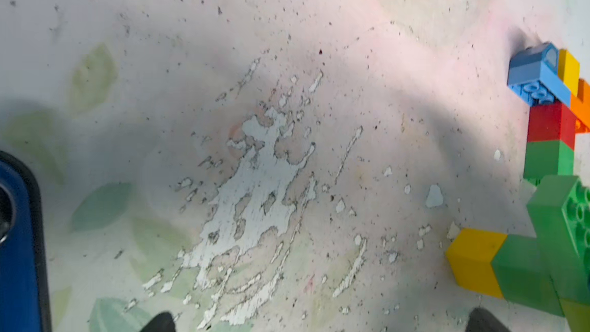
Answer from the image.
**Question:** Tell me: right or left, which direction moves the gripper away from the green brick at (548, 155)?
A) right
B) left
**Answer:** B)

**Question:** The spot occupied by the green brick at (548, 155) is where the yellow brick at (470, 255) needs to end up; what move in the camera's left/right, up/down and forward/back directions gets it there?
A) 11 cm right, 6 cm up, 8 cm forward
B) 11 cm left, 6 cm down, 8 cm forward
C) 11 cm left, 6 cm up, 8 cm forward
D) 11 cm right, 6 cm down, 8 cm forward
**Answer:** A)

